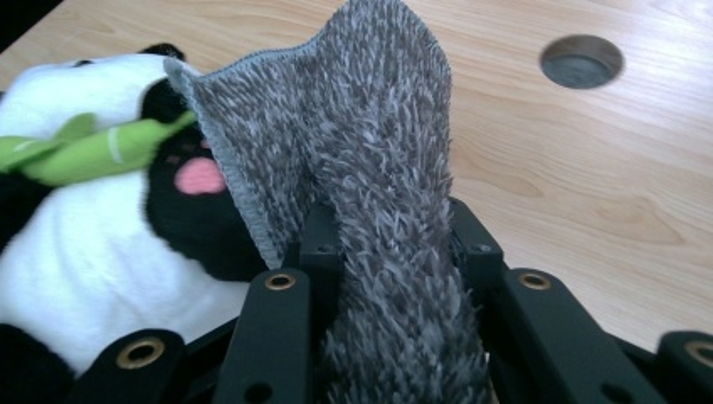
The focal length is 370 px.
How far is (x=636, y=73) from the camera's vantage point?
0.23 m

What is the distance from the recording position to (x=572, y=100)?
230 mm

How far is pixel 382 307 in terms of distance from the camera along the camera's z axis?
69 mm

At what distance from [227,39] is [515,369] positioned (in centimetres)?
35.6

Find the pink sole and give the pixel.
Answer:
(197, 179)

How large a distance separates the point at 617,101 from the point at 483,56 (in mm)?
90

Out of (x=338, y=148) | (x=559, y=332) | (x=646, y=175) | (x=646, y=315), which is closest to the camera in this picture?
(x=559, y=332)

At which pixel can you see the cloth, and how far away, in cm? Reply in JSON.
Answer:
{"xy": [379, 160], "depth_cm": 8.5}

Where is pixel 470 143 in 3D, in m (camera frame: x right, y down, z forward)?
(0.073, -0.037, 0.232)

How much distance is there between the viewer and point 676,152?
0.20 metres

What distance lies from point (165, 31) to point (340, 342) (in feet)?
1.31

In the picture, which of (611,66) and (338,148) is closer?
(338,148)

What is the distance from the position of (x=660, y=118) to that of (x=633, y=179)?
0.05 metres

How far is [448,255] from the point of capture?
3.04 inches

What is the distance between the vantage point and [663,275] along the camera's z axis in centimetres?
17.6

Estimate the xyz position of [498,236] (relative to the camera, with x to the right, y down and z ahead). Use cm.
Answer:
(7.9, 1.9, 20.2)

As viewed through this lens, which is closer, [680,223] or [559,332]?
[559,332]

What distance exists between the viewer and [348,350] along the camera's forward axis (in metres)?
0.07

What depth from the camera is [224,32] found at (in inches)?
13.42
